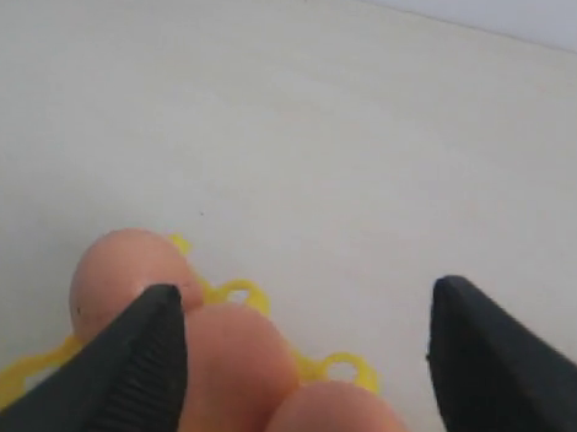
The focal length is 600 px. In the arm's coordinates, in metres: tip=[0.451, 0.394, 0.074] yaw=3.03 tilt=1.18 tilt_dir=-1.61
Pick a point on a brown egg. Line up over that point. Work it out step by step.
Brown egg: pixel (127, 260)
Spot straight below the gripper: (330, 414)
Gap right in the picture ≈ -0.065 m
Gap up in the picture ≈ 0.057 m
Picture right, in the arm's axes = (cos(yaw), sin(yaw)) = (cos(3.03), sin(3.03)) = (-0.994, 0.111)
Picture up, in the arm's axes = (-sin(yaw), cos(yaw)) = (-0.111, -0.994)
Move = gap right · picture right + gap up · picture up = -0.065 · (-0.994, 0.111) + 0.057 · (-0.111, -0.994) = (0.058, -0.064) m
New position = tip + move = (0.451, 0.394) + (0.058, -0.064) = (0.509, 0.330) m
Distance to move = √(0.058² + (-0.064)²) = 0.086 m
Lined up before the move (within 0.02 m)? 0.086 ≥ 0.02, so no
